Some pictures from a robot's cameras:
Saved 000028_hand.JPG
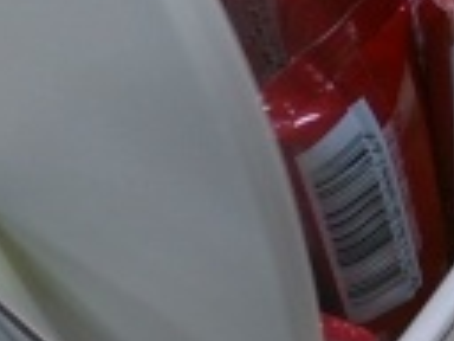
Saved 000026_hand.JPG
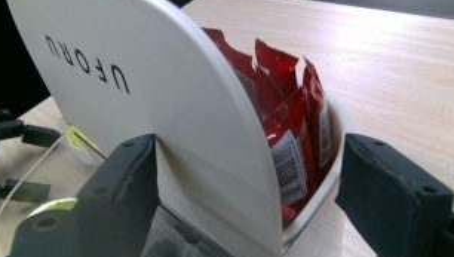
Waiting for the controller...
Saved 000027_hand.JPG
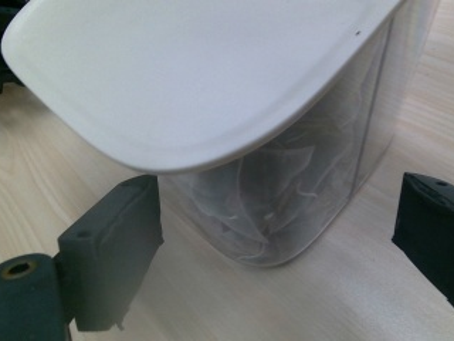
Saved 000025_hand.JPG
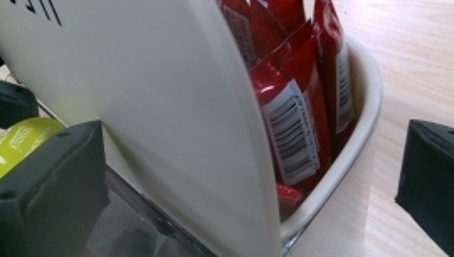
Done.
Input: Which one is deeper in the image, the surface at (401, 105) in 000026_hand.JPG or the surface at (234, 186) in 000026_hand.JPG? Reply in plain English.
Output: Of the surface at (234, 186) in 000026_hand.JPG and the surface at (401, 105) in 000026_hand.JPG, the one farther from the camera is the surface at (401, 105) in 000026_hand.JPG.
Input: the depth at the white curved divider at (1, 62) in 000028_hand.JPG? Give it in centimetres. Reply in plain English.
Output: Measured from the camera, the white curved divider at (1, 62) in 000028_hand.JPG is 7.0 cm away.
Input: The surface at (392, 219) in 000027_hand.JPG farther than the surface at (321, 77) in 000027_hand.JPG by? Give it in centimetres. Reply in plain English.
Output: The surface at (392, 219) in 000027_hand.JPG sits deeper in the scene than the surface at (321, 77) in 000027_hand.JPG, by 8.9 cm.
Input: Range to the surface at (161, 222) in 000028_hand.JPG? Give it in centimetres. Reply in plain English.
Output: The depth of the surface at (161, 222) in 000028_hand.JPG is 6.6 cm.
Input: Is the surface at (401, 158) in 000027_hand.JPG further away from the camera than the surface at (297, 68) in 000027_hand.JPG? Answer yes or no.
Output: yes
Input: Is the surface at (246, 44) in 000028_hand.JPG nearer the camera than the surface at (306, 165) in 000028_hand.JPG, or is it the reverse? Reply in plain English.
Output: Looking at the surface at (246, 44) in 000028_hand.JPG and the surface at (306, 165) in 000028_hand.JPG, the camera sits closer to the surface at (306, 165) in 000028_hand.JPG.
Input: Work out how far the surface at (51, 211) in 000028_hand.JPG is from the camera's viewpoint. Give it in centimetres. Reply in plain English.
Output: The surface at (51, 211) in 000028_hand.JPG appears at a camera distance of 8.3 cm.
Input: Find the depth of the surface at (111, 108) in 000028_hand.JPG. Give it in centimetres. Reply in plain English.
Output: As far as I can tell, the surface at (111, 108) in 000028_hand.JPG is 6.1 cm from the camera.
